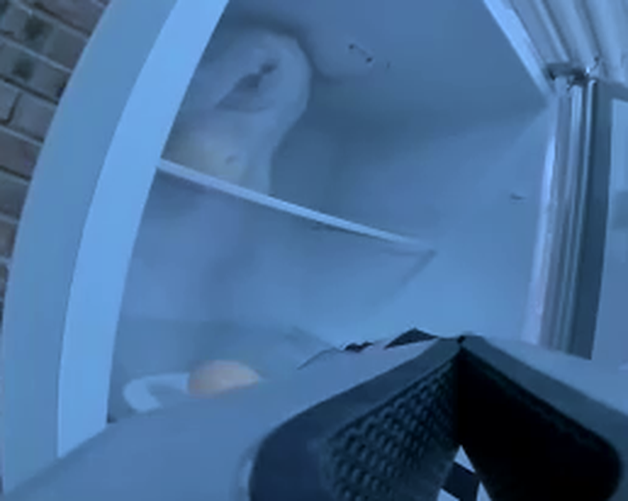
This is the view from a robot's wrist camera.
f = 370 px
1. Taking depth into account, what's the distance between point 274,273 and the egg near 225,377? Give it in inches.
Just about 15.5 inches.
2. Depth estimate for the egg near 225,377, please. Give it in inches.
About 12.5 inches.
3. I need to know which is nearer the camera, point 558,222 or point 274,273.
I'd say point 558,222.
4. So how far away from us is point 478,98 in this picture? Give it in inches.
About 17.3 inches.
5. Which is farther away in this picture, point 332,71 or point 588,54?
Point 588,54, it's more distant.
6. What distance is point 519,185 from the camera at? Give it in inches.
Approximately 17.0 inches.
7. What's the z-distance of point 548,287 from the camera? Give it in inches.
I'd say 15.3 inches.
